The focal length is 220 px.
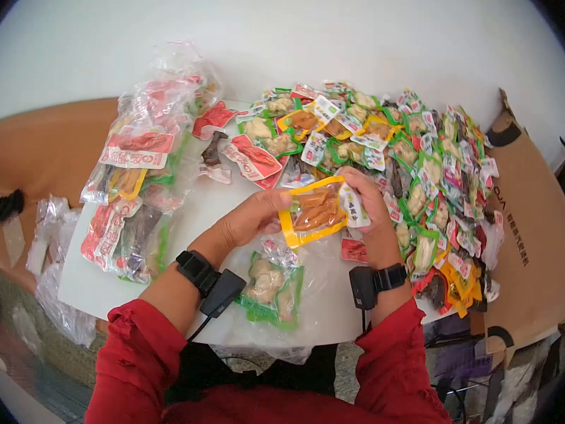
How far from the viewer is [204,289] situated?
0.26 metres

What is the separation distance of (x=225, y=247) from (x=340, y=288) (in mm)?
206

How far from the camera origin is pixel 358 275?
31.1 cm

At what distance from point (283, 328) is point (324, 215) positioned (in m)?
0.17

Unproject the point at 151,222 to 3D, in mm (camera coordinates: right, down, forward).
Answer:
(-196, 16, 282)

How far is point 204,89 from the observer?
45.0cm

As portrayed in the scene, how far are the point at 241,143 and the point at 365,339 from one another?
1.474ft

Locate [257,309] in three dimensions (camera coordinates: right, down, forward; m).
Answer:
(-0.034, 0.138, 0.283)

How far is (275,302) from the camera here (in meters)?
0.30

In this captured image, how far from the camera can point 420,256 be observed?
393 millimetres

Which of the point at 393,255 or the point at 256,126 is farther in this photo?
the point at 256,126

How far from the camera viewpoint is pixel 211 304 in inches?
10.04

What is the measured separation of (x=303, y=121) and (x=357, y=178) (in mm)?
233

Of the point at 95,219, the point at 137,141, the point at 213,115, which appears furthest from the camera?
the point at 213,115

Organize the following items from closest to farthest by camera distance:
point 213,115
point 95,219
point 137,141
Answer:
1. point 95,219
2. point 137,141
3. point 213,115

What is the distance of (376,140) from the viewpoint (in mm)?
448

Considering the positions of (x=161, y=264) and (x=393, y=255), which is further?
(x=393, y=255)

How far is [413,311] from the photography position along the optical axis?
0.27 m

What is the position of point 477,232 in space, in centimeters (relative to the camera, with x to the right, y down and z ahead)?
(59.6, 6.2, 45.6)

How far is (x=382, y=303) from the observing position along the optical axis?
11.91 inches

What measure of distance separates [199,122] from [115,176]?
274 millimetres

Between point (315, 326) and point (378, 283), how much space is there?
0.12 metres
